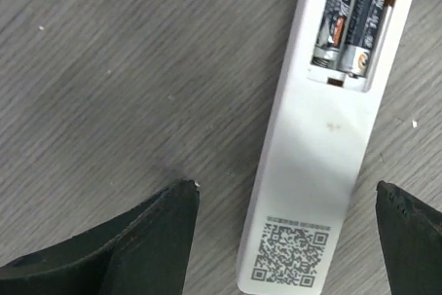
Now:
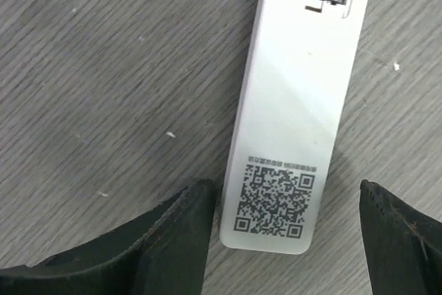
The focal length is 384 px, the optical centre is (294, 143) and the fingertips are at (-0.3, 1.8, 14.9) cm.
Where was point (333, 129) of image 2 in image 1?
[349, 184]
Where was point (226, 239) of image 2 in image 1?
[243, 286]
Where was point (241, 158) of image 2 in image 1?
[260, 217]
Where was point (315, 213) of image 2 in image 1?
[327, 265]
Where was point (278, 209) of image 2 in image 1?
[293, 262]
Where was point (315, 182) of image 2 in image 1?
[329, 239]
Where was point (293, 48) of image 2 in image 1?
[314, 117]
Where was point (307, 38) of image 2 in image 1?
[328, 108]
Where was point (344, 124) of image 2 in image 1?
[360, 176]
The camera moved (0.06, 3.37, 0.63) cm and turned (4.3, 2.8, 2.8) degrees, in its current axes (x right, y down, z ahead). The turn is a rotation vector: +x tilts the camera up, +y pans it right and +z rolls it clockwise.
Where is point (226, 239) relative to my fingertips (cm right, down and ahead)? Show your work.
Same point in image 1: (243, 286)
Lens distortion: small
Corrected for the turn = (243, 286) rotated by (-4.3, -2.8, -2.8) degrees = (230, 324)
Disparity in y = 324 − 239 = 85 px
Pixels from centre = 324 − 143 = 181 px
Depth = (focal length × move down − pixels from centre × move ahead) ÷ disparity = (384 × 3.37 − 181 × 0.63) ÷ 85 = (1294.08 − 114.03) ÷ 85 = 1180.05 ÷ 85 = 13.9 cm
Right of the camera = (x − centre x) × depth ÷ focal length = (226 − 294) × 13.9 ÷ 384 = -2.5 cm
Down from the camera = (y − centre y) × depth ÷ focal length = (239 − 143) × 13.9 ÷ 384 = 3.5 cm
Offset = (right, down, depth) − fingertips = (-2.5, 3.5, 13.9) − (-0.3, 1.8, 14.9) = (-2.2, 1.7, -1.0) cm
Between the fingers? maybe
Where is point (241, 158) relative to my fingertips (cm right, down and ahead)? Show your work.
Same point in image 1: (260, 217)
Lens distortion: small
Corrected for the turn = (260, 217) rotated by (-4.3, -2.8, -2.8) degrees = (245, 250)
Disparity in y = 250 − 158 = 92 px
Pixels from centre = 250 − 143 = 107 px
Depth = (focal length × move down − pixels from centre × move ahead) ÷ disparity = (384 × 3.37 − 107 × 0.63) ÷ 92 = (1294.08 − 67.41) ÷ 92 = 1226.67 ÷ 92 = 13.3 cm
Right of the camera = (x − centre x) × depth ÷ focal length = (241 − 294) × 13.3 ÷ 384 = -1.8 cm
Down from the camera = (y − centre y) × depth ÷ focal length = (158 − 143) × 13.3 ÷ 384 = 0.5 cm
Offset = (right, down, depth) − fingertips = (-1.8, 0.5, 13.3) − (-0.3, 1.8, 14.9) = (-1.5, -1.3, -1.6) cm
Between the fingers? no
